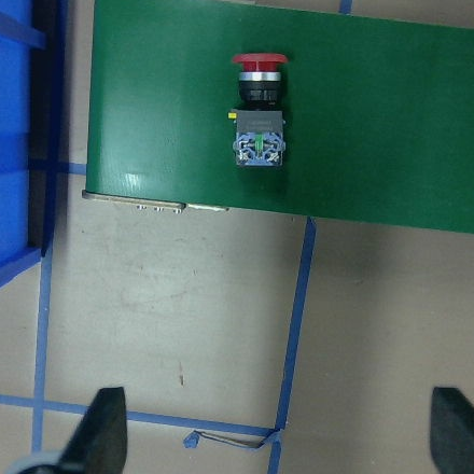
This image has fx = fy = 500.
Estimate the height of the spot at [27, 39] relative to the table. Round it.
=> 4cm
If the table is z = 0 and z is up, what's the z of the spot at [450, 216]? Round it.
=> 7cm
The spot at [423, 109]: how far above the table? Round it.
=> 7cm
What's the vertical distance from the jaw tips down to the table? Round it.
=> 30cm
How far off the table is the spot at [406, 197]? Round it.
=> 7cm
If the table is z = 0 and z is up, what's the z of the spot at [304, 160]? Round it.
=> 7cm
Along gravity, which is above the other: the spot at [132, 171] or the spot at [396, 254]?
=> the spot at [132, 171]
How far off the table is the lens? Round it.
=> 45cm
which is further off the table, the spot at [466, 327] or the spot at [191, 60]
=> the spot at [191, 60]
